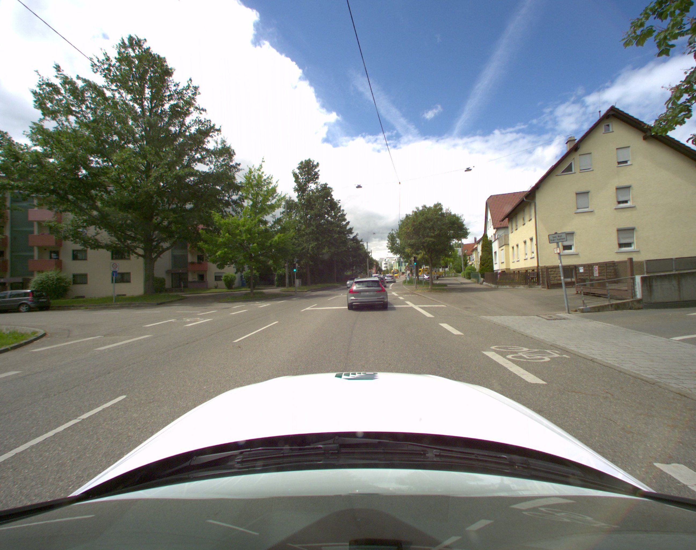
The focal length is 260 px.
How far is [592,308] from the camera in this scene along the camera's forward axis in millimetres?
9477

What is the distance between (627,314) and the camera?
8468 mm

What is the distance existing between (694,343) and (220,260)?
2422 cm

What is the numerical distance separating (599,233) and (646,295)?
1171cm

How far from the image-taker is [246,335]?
7348mm

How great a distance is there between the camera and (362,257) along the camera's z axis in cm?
5644

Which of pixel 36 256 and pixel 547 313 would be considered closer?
pixel 547 313

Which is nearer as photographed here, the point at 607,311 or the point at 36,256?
the point at 607,311

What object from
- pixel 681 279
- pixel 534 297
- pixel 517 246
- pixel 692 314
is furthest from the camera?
pixel 517 246

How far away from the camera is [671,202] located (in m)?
17.6

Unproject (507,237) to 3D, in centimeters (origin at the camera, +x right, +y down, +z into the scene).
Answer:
(1772, -408, 2982)

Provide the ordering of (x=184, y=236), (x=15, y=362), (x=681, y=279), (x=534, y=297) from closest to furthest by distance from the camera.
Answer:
(x=15, y=362) → (x=681, y=279) → (x=534, y=297) → (x=184, y=236)

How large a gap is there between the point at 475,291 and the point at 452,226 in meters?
5.28

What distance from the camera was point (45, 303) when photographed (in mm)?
18332

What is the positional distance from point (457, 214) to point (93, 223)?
33412 millimetres

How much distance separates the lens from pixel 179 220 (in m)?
22.5

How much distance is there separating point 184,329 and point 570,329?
11.8 m

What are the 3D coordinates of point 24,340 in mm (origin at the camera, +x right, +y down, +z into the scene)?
(-9221, 1869, 7302)

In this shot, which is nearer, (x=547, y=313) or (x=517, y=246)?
(x=547, y=313)

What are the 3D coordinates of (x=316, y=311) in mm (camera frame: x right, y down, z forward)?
(-1687, 1733, 11960)

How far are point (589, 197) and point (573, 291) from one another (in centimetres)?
878

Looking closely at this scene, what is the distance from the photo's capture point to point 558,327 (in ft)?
24.0

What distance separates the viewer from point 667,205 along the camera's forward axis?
58.2ft
